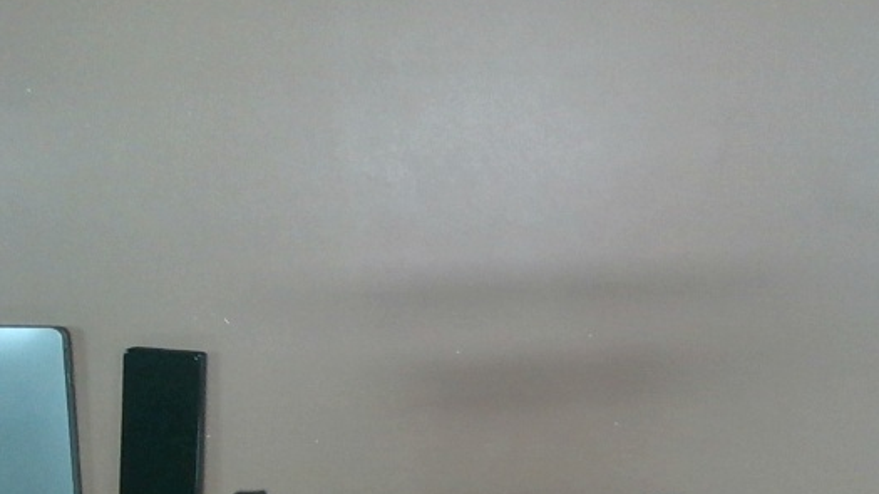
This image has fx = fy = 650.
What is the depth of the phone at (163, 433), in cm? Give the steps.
True size ≈ 7.5 cm
Endpoints: (122, 432), (204, 434)
Size in the image = sqrt((204 - 122)^2 + (434 - 432)^2) = 82 px
Depth = focal length * true size / size in the image = 650 * 7.5 / 82 = 59.5 cm
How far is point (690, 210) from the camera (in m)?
0.576
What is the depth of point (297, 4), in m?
0.551
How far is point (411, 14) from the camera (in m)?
0.554
